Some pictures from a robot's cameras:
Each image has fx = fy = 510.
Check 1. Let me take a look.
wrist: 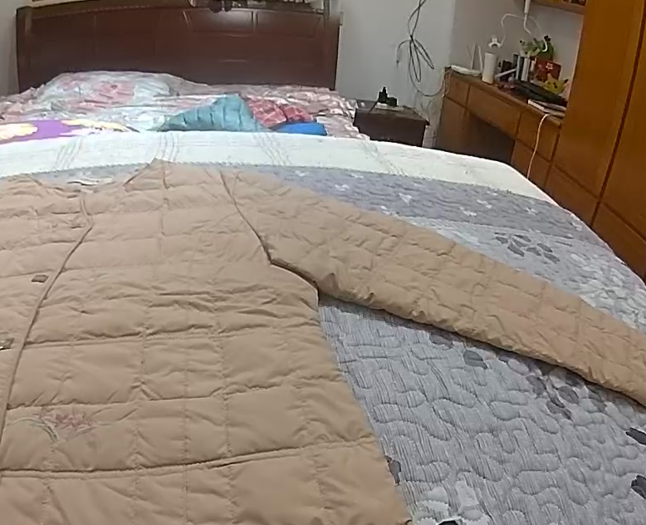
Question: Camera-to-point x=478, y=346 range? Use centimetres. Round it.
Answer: approx. 44 centimetres

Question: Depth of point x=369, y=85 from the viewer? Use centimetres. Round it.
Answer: approx. 303 centimetres

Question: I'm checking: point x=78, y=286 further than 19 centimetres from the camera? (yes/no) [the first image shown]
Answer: yes

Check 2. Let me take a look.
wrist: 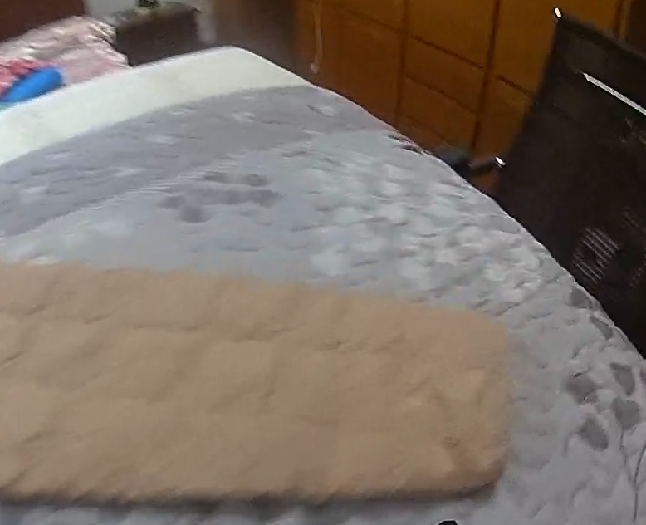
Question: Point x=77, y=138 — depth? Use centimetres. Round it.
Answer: approx. 50 centimetres

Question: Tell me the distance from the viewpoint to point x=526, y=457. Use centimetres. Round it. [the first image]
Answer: approx. 34 centimetres

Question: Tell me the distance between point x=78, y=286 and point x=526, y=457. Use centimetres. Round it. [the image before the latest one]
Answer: approx. 40 centimetres

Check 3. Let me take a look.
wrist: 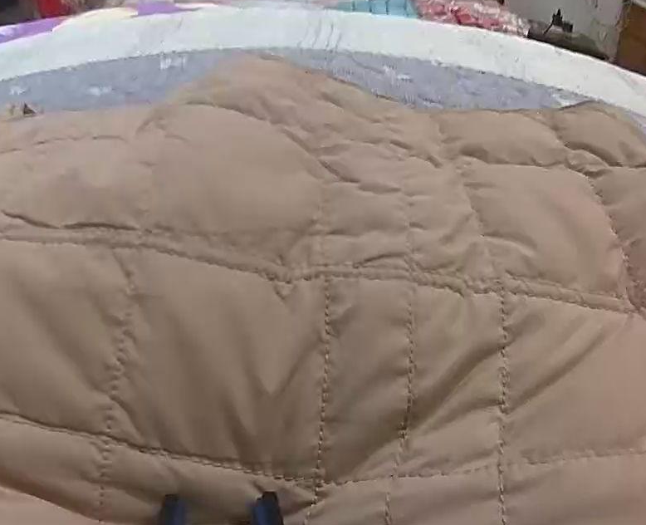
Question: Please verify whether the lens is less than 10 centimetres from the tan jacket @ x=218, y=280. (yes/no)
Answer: no

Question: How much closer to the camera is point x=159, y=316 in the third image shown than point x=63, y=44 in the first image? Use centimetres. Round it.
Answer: 235 centimetres

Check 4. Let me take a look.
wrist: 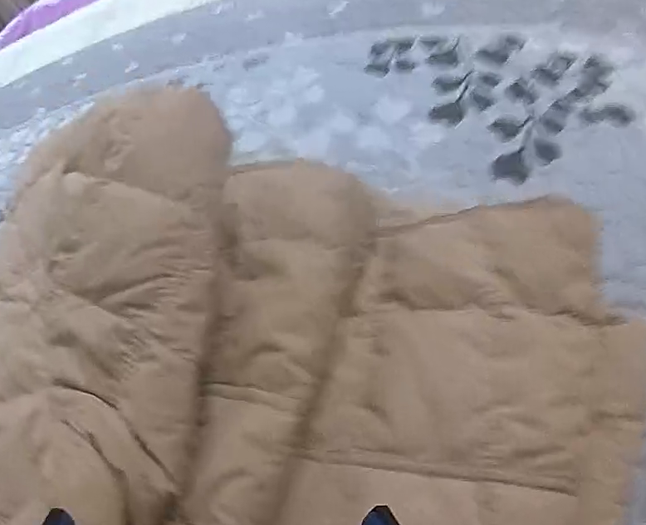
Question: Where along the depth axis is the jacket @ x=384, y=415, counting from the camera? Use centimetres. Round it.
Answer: approx. 18 centimetres

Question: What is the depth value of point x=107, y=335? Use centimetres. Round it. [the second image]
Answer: approx. 28 centimetres

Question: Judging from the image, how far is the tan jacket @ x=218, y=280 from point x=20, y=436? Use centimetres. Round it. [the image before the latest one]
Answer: approx. 7 centimetres

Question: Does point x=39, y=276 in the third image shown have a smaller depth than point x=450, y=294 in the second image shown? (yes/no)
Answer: yes

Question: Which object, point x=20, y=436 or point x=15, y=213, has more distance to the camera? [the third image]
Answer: point x=15, y=213

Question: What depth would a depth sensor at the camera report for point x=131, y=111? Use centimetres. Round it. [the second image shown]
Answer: approx. 55 centimetres

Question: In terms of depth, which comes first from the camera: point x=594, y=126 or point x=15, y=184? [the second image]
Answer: point x=15, y=184

